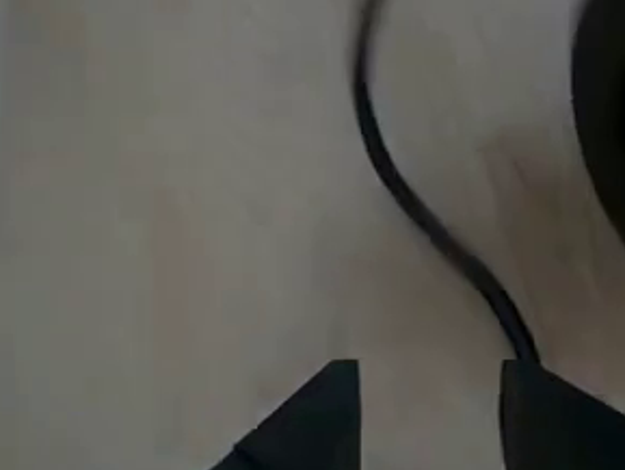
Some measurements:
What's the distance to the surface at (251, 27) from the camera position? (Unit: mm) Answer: 208 millimetres.
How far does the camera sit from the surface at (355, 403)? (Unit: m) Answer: Maybe 0.087 metres.
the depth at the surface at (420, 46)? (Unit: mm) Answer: The camera is 196 millimetres from the surface at (420, 46).
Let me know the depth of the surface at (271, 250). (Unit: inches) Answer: Maybe 6.6 inches.
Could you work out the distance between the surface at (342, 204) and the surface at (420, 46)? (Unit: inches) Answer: Close to 2.2 inches.
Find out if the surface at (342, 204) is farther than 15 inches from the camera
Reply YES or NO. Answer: NO
